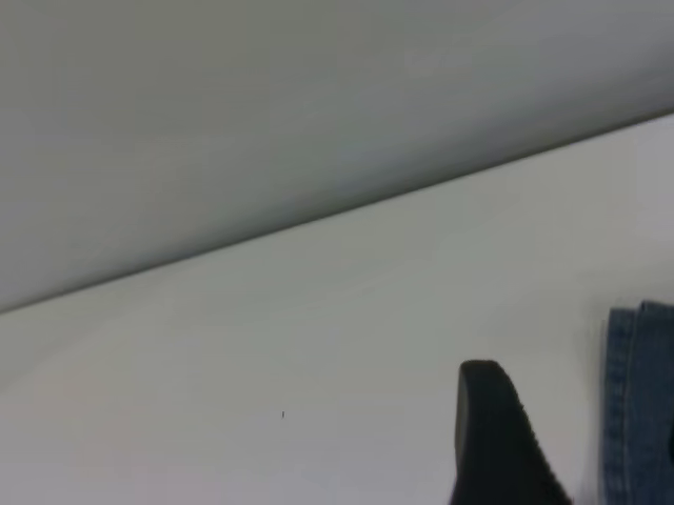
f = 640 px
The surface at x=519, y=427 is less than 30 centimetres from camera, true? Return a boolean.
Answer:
true
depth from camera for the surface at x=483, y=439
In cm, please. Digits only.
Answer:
9.7
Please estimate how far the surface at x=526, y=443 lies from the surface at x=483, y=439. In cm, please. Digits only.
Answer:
0.6
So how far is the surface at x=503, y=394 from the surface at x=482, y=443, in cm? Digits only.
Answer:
1.9
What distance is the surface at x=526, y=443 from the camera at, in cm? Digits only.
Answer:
9.7
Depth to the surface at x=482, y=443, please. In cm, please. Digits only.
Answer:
9.5
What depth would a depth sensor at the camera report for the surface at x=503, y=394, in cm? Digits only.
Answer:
11.2
